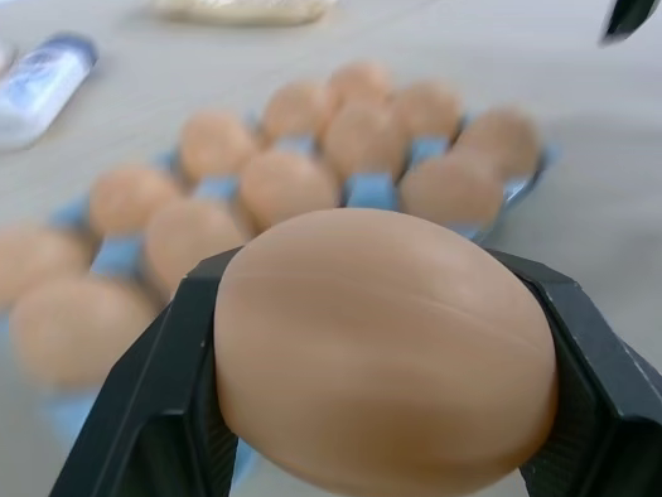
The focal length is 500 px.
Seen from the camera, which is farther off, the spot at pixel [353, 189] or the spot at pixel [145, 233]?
spot at pixel [353, 189]
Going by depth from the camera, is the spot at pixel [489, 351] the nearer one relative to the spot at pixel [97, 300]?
Yes
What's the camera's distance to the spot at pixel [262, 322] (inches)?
2.5
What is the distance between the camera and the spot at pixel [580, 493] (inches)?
2.4
